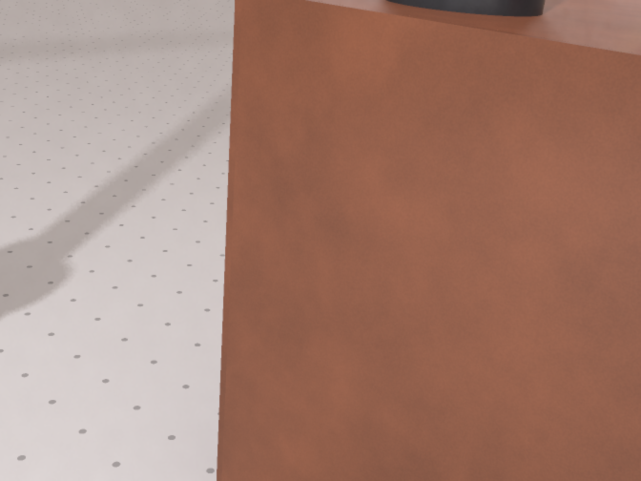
**In this photo, does point [557, 67] lie less than 5.6 inches from the point the shot was taken from? Write 1 for yes and 0 for no.**
0

**How much distance separates the camera from point [199, 93]? I need it in inches. Tell me briefly.**
Depth: 62.8 inches.

**Range to point [547, 463]? I need it in inches. Tell me briefly.**
Depth: 10.8 inches.

**In this picture, how far from the camera is point [5, 412]? I need it in inches. Tell me briefly.**
It's 21.7 inches away.

